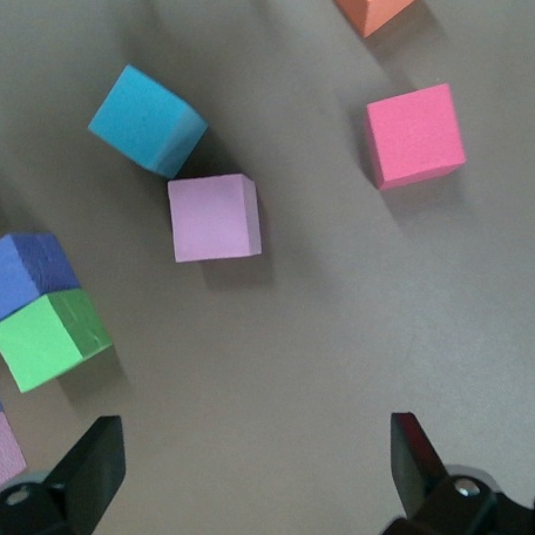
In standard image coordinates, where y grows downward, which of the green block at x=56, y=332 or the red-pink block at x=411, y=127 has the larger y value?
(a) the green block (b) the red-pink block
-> a
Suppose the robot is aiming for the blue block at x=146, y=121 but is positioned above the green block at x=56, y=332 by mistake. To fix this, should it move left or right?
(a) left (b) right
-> b
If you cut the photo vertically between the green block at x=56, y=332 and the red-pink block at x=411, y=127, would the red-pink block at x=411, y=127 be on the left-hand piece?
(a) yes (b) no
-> b
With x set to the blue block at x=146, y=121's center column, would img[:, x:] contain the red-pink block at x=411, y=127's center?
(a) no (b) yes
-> b
